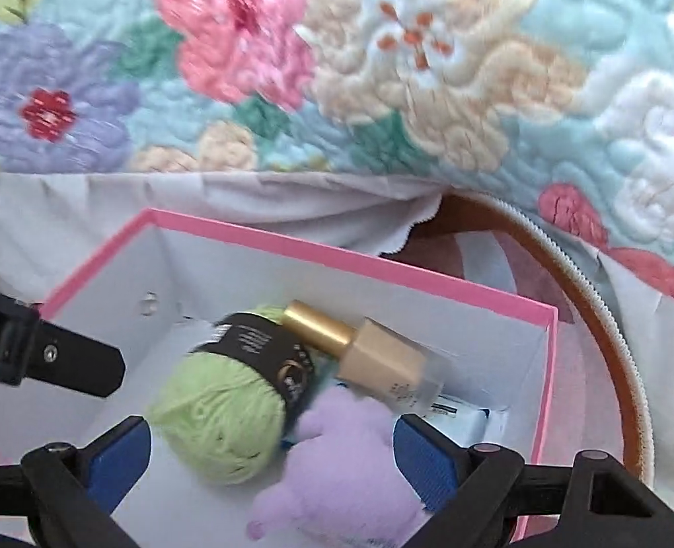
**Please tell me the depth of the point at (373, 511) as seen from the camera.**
About 22cm

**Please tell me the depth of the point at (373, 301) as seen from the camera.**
About 30cm

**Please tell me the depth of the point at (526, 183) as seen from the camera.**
About 25cm

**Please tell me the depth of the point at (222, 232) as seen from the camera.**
About 32cm

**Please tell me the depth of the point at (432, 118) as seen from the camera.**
About 25cm

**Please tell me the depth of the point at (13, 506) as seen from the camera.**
About 7cm

